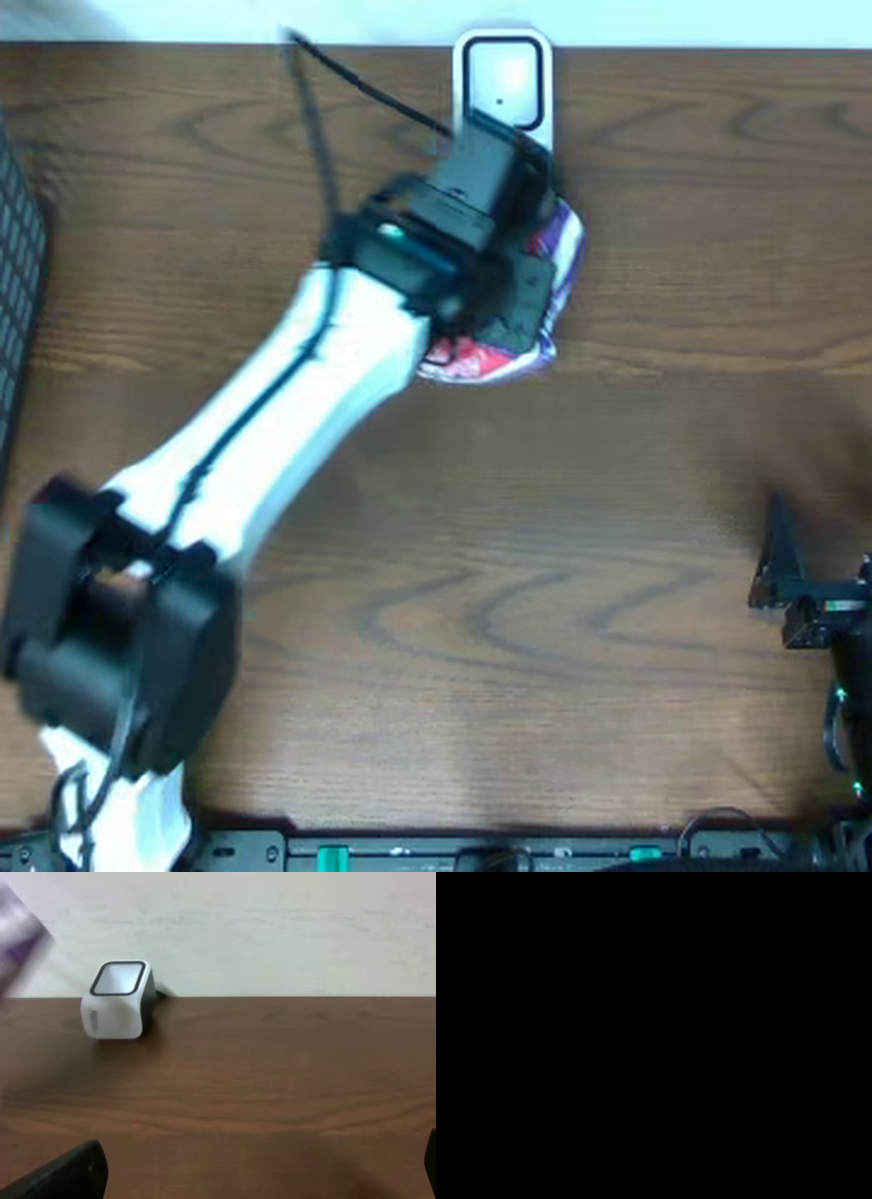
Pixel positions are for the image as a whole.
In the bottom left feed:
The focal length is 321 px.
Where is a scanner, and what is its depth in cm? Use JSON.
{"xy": [120, 1001], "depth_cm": 44.7}
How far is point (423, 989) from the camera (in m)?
0.59
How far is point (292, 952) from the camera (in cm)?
55.7
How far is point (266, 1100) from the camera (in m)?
0.36
